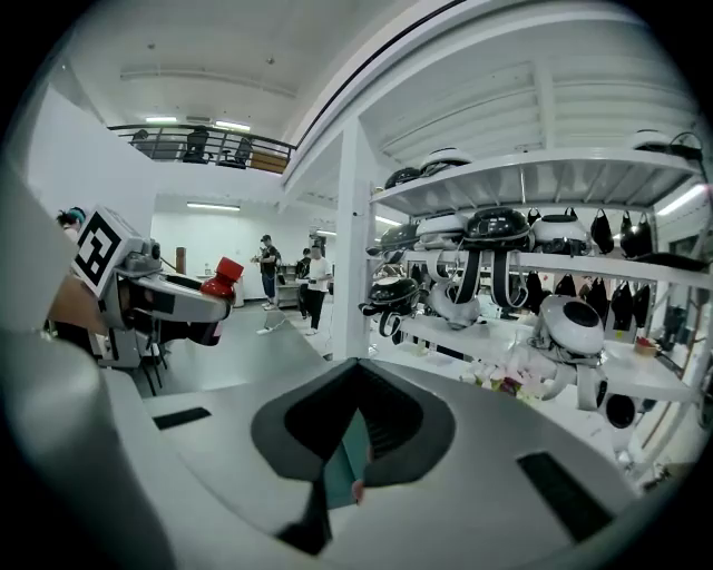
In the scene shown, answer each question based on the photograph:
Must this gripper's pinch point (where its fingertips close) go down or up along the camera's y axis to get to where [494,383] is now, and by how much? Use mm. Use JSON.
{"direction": "down", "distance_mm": 119}

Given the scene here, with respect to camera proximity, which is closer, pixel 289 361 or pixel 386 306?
pixel 386 306

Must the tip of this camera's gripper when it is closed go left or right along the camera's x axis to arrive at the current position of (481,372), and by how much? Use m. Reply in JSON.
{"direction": "right", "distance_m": 0.215}

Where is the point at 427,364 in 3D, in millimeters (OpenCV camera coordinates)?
(541, 698, 1212)

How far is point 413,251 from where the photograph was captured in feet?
3.060

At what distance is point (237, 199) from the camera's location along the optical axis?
3545 millimetres

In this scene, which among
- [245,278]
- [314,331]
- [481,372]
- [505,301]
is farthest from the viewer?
[245,278]

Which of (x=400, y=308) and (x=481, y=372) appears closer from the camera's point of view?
(x=481, y=372)

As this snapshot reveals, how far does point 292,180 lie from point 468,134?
8.861 ft

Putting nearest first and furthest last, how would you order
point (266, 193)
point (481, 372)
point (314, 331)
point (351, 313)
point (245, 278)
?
1. point (481, 372)
2. point (351, 313)
3. point (314, 331)
4. point (266, 193)
5. point (245, 278)

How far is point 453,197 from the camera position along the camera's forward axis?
3.277 feet

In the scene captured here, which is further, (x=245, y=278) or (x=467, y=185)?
(x=245, y=278)

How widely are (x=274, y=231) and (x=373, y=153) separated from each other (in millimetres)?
3813

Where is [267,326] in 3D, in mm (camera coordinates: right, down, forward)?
(-1596, 865, 2683)

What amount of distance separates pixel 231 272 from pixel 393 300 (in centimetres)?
104.1

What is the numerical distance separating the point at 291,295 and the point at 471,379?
4.837m

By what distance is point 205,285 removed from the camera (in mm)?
157

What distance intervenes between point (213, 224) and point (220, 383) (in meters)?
3.955

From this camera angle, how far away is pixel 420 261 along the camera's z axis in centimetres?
90.9

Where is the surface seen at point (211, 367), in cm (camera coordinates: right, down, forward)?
(-158.4, 97.1, 133.5)

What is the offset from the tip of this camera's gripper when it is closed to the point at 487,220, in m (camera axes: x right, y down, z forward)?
(0.533, -0.285, 0.475)

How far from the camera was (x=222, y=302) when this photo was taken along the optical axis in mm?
149

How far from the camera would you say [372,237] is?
1.283 m

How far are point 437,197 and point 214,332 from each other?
4.203 ft

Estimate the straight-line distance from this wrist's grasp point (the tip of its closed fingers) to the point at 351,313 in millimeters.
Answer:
1203

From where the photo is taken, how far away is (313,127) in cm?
171.0

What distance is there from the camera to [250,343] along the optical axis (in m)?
2.031
